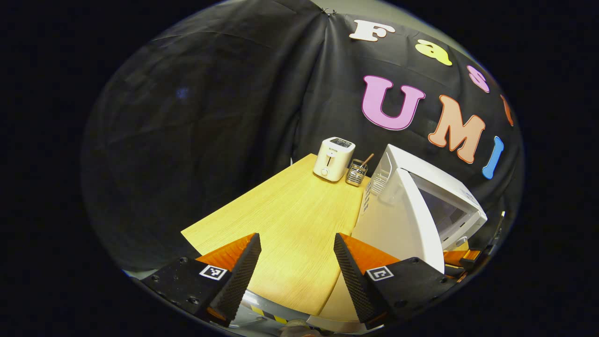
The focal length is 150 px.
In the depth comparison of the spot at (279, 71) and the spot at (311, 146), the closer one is the spot at (279, 71).
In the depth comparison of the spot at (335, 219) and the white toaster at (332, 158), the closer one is the spot at (335, 219).
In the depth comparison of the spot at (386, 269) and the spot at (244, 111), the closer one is the spot at (386, 269).
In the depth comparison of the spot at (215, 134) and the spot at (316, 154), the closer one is the spot at (215, 134).
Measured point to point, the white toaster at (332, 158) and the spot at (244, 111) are 401 mm apart.
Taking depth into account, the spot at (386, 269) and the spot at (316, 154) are 865 mm apart.
